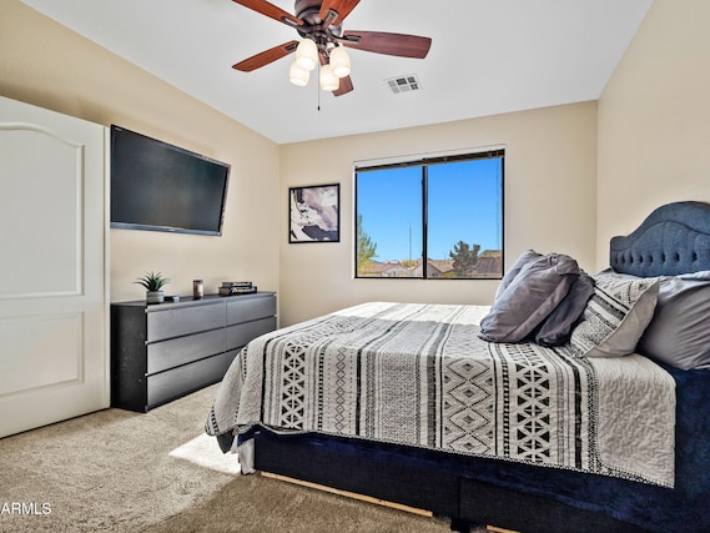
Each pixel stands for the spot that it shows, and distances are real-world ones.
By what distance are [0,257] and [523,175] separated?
435cm

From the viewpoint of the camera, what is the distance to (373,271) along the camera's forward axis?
4.43 meters

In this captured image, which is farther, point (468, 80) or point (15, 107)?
point (468, 80)

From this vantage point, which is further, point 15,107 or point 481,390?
point 15,107

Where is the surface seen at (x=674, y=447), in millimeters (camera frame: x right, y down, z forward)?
(1047, 593, 1120)

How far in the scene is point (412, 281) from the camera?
165 inches

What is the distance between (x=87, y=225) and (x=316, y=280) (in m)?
2.59

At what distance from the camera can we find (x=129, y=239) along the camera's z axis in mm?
2917

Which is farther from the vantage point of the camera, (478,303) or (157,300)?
(478,303)

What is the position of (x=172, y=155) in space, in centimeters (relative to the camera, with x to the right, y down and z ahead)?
(-164, -100, 317)

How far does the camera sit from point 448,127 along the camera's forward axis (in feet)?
13.1

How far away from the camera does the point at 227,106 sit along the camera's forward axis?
370cm

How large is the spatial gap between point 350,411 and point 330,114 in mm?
3300

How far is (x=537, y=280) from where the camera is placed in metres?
1.68

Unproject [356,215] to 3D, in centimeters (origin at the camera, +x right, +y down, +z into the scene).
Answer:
(2, -66, 450)

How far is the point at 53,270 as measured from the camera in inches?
91.5

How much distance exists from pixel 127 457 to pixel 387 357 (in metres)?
1.59

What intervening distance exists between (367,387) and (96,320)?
2.21 m

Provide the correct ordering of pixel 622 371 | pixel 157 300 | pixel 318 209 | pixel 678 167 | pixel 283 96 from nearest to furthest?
1. pixel 622 371
2. pixel 678 167
3. pixel 157 300
4. pixel 283 96
5. pixel 318 209

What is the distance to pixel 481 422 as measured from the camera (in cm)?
129

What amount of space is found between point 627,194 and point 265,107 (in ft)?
11.3

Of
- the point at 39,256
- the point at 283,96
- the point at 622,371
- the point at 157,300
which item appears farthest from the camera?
the point at 283,96

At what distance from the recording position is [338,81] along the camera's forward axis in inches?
88.9
